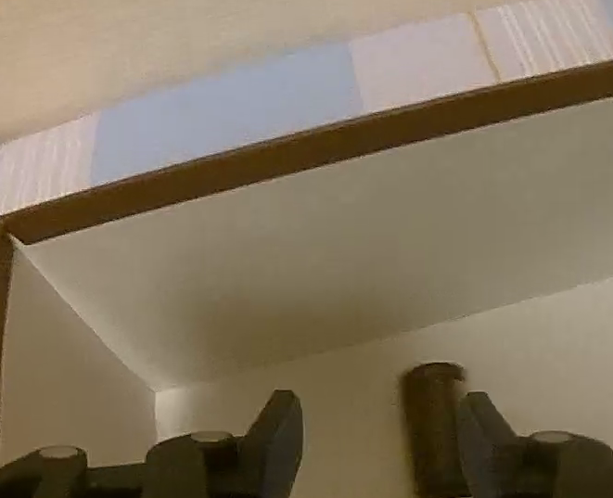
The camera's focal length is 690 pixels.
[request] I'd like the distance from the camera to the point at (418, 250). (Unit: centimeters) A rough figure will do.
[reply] About 22 cm
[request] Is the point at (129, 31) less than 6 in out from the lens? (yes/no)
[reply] No
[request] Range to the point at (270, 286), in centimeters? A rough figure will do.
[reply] About 22 cm
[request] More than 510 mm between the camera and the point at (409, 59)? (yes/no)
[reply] No
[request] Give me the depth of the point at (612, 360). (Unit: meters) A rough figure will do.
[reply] About 0.24 m
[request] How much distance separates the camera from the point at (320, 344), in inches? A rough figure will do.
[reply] About 10 in
